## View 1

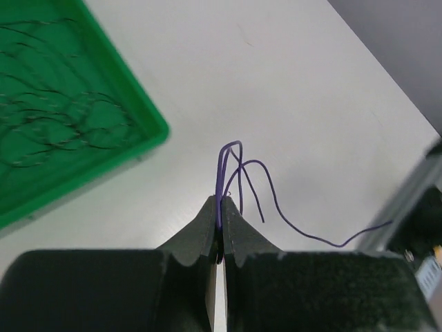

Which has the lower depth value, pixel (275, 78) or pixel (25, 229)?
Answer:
pixel (25, 229)
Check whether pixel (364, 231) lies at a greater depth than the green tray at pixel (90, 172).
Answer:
Yes
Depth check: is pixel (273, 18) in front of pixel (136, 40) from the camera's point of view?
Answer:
No
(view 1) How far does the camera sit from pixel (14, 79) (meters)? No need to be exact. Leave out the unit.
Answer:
0.38
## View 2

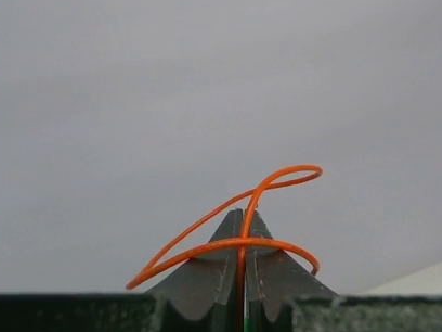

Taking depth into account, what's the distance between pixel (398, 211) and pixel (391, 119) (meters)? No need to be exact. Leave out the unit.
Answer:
0.21
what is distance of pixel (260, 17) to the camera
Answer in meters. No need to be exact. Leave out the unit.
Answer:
0.54
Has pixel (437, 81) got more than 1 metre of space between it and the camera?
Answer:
No
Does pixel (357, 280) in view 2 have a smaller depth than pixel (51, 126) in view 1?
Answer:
No
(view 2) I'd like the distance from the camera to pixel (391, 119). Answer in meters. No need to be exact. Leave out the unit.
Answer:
0.68
